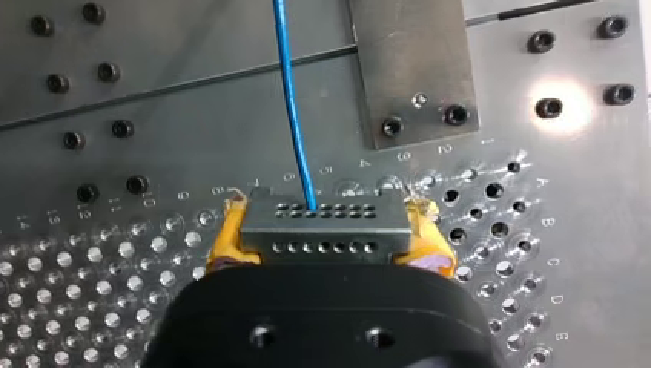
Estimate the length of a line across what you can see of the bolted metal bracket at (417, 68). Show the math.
True size ≈ 5.2 cm
Edge pixels: (360, 75), (469, 63)
Size in the image = √((469 - 360)² + (75 - 63)²) = 110 px
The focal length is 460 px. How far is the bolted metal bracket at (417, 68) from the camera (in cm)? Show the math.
Distance from the camera = focal length · true size / size in the image = 460 · 5.2 / 110 = 21.7 cm
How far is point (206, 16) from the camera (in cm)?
23.8
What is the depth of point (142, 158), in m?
0.25
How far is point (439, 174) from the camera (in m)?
0.23
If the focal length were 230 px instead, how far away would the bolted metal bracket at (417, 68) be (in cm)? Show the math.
Distance from the camera = focal length · true size / size in the image = 230 · 5.2 / 110 = 10.9 cm
